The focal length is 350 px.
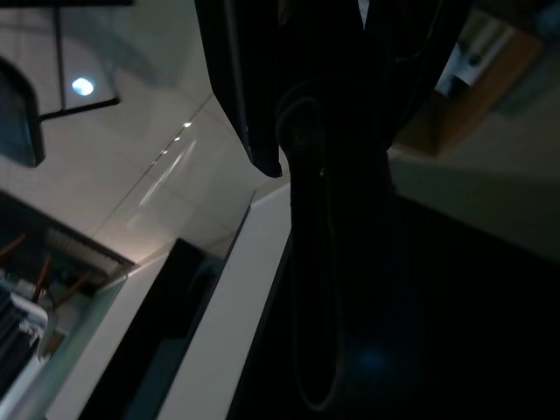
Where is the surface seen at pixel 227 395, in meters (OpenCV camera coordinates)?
(-0.119, 0.407, 0.784)

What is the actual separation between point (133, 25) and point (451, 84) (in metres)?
0.823

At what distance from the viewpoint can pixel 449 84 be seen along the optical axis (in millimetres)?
750

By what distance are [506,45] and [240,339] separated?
861 millimetres

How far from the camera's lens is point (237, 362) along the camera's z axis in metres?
0.823

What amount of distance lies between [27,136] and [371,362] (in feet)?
3.376

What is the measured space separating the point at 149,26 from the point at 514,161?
1.047m

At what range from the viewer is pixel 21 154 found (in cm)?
92.0

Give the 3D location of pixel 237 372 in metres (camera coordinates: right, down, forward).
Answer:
(-0.099, 0.363, 0.803)

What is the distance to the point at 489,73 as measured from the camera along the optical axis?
0.699 m

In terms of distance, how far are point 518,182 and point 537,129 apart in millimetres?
177

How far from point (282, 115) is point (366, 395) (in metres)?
0.059

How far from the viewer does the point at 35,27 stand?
103.3 cm

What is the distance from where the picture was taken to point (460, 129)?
74.3 centimetres

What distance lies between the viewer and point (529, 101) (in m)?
0.816

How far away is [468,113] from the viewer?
0.731 meters

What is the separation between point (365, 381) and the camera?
70 millimetres

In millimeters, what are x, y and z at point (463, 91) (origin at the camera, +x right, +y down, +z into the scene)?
(408, -278, 769)
